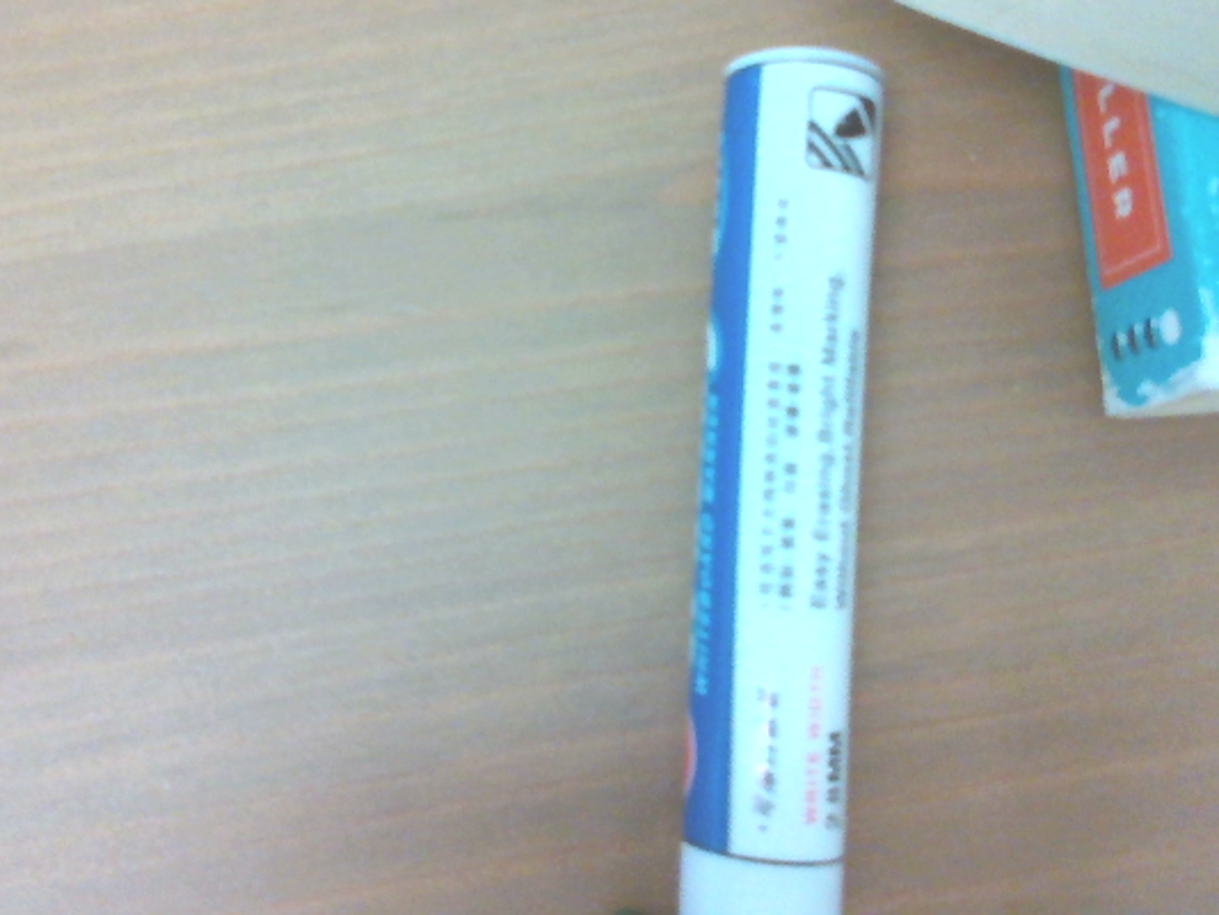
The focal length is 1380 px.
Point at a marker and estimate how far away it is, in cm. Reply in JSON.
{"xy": [806, 108], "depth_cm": 14.0}
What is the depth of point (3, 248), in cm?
15.6
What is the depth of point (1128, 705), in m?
0.15
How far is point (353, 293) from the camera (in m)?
0.15
